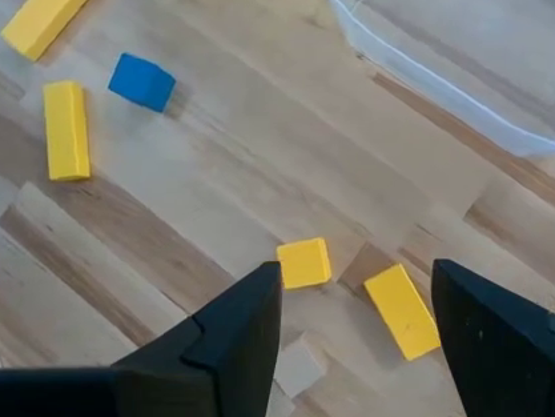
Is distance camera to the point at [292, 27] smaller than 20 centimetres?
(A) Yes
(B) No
(B) No
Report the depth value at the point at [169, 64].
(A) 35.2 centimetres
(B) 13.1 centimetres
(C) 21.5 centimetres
(A) 35.2 centimetres
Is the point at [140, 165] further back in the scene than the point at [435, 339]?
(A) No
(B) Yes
(B) Yes
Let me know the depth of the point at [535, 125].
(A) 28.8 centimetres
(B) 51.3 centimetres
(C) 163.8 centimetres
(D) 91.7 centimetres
(A) 28.8 centimetres
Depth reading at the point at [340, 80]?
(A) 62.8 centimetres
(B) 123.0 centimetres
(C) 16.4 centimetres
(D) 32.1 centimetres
(D) 32.1 centimetres
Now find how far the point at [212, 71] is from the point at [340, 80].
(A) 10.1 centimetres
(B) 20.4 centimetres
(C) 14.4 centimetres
(A) 10.1 centimetres
